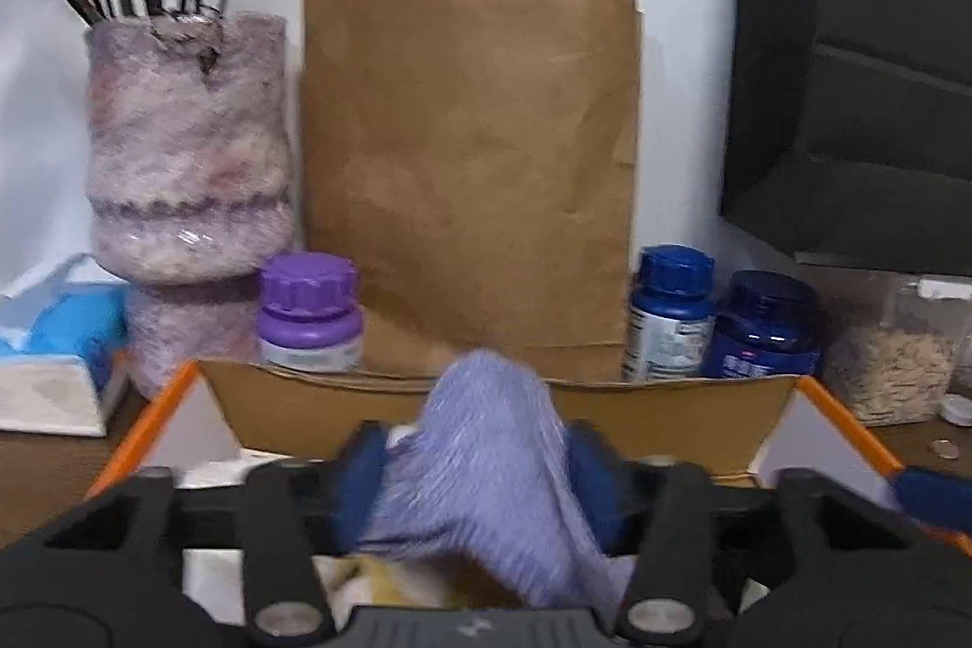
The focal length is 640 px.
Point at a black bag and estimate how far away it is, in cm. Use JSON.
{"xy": [924, 66], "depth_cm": 30.2}
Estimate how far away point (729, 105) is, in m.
0.41
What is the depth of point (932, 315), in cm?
36.2
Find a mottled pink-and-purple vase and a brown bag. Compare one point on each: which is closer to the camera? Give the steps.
Mottled pink-and-purple vase: at (186, 153), depth: about 30.3 cm
Brown bag: at (468, 178), depth: about 36.0 cm
Compare the depths: 30.3 < 36.0
Closer to the camera: mottled pink-and-purple vase
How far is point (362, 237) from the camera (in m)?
0.38
